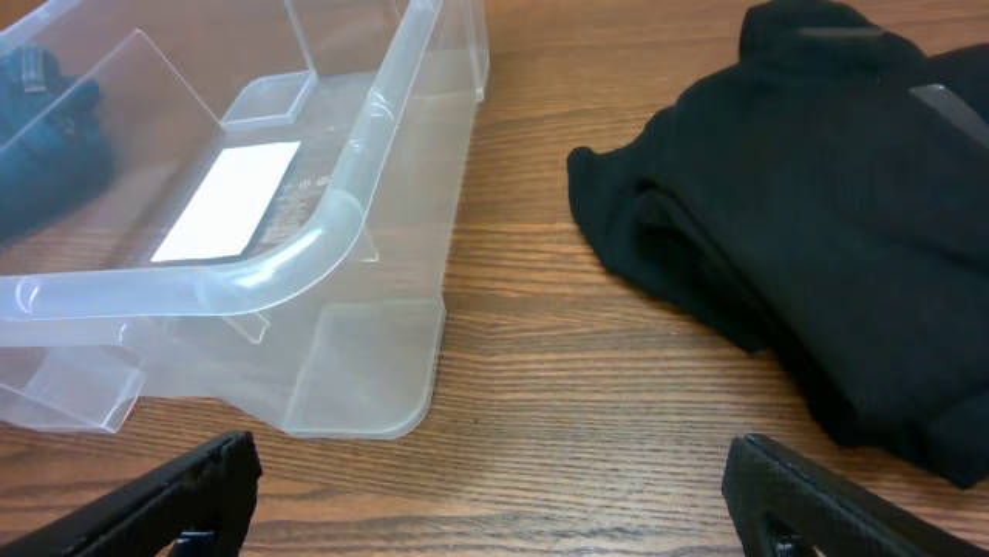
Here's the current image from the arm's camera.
* **delta to the container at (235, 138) (gripper frame):** Left 22.2 cm, then up 0.1 cm, then forward 36.6 cm
